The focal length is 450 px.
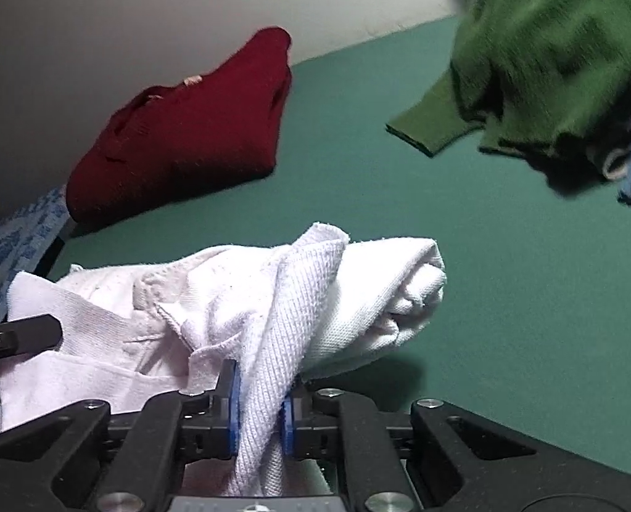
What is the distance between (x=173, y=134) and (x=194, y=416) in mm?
377

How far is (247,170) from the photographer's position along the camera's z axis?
1.358 feet

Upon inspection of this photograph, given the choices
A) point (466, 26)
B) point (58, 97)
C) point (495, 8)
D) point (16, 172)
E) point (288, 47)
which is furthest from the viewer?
point (16, 172)

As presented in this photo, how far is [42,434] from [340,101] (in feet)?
1.422

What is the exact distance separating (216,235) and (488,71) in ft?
0.855

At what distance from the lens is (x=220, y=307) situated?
0.140 m

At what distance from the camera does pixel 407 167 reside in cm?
34.5

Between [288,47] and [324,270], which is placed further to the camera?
[288,47]

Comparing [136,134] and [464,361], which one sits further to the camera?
[136,134]

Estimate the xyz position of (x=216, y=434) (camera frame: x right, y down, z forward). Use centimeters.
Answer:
(-1.9, 3.6, 8.6)

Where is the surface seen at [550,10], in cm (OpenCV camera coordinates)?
(16.0, -15.9, 24.2)

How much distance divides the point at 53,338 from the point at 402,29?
508mm

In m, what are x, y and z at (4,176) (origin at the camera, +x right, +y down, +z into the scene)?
(-0.632, -0.167, 0.774)

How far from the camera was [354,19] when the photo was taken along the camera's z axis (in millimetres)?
513

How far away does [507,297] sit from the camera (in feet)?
0.790

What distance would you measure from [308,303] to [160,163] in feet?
1.135

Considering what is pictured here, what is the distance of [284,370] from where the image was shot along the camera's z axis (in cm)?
11.8

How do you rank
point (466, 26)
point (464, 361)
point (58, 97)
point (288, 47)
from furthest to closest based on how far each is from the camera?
point (58, 97) > point (288, 47) > point (466, 26) > point (464, 361)

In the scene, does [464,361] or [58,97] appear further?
[58,97]

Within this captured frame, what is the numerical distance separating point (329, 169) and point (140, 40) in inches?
14.75

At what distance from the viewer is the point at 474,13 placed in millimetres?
327

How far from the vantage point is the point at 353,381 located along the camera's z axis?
247 mm

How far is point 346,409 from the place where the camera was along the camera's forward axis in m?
0.093
